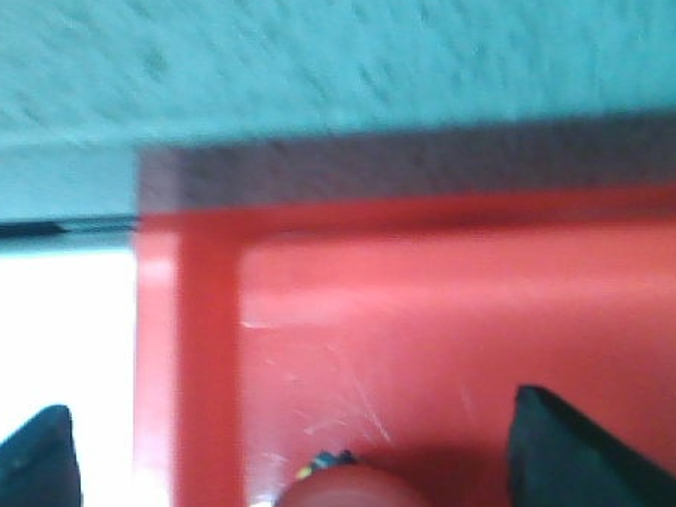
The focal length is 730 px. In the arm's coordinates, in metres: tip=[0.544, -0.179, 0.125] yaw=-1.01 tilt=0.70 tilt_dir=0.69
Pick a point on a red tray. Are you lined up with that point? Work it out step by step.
Red tray: pixel (376, 329)
Where the gripper would land if it went straight down: (318, 462)
Offset right in the picture: about 0.012 m
Offset up in the picture: about 0.041 m
Picture right, in the arm's axes = (cos(yaw), sin(yaw)) = (cos(-1.01), sin(-1.01)) = (0.532, -0.847)
Picture up, in the arm's axes = (-sin(yaw), cos(yaw)) = (0.847, 0.532)
Move = offset right * picture right + offset up * picture up = 0.012 * (0.532, -0.847) + 0.041 * (0.847, 0.532) = (0.041, 0.012) m
Goal = tip + move = (0.544, -0.179) + (0.041, 0.012) = (0.585, -0.167) m
Length of the move = sqrt(0.041^2 + 0.012^2) = 0.043 m
Lined up (within 0.02 m)? 0.043 >= 0.02, so no
